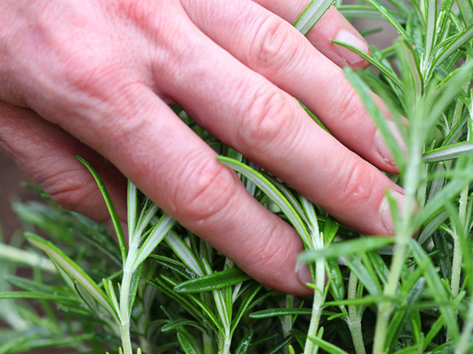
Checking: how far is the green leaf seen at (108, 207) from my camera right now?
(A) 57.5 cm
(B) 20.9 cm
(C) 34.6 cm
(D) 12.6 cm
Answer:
C
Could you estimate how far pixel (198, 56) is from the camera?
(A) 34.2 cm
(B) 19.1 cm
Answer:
A
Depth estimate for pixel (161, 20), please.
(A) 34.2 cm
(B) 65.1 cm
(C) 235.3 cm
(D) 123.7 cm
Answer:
A
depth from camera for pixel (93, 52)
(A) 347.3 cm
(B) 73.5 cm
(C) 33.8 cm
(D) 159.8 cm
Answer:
C
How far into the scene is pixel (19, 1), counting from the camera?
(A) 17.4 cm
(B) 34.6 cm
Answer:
B
